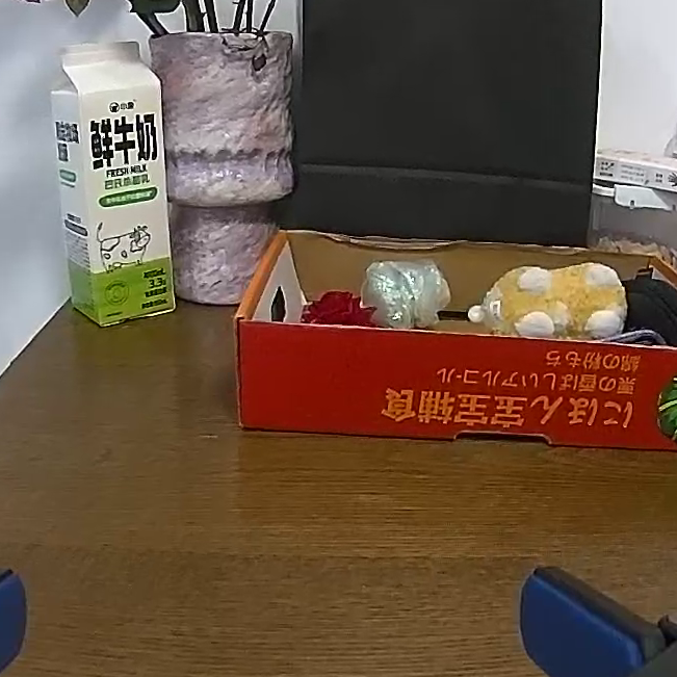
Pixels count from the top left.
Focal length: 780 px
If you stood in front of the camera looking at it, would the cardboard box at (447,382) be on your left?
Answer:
yes
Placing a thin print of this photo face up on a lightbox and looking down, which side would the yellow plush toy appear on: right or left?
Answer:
right
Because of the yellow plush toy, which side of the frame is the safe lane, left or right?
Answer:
left
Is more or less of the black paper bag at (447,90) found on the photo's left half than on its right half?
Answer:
less
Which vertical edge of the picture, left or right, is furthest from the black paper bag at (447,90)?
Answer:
left
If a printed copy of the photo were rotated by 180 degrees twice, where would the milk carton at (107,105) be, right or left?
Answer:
left
